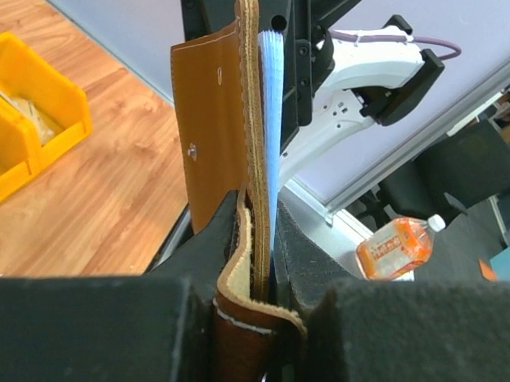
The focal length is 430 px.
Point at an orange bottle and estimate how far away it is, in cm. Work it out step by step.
Location: (396, 249)
Edges: (362, 268), (443, 221)
Size in the image = sqrt((443 - 362)**2 + (268 - 221)**2) = 94 px
Physical size ~ 19.7 cm
Distance from the camera = focal length * physical size / size in the image = 430 * 19.7 / 94 = 90.1 cm
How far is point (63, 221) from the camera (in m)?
0.575
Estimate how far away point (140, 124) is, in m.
0.796
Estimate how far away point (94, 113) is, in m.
0.737
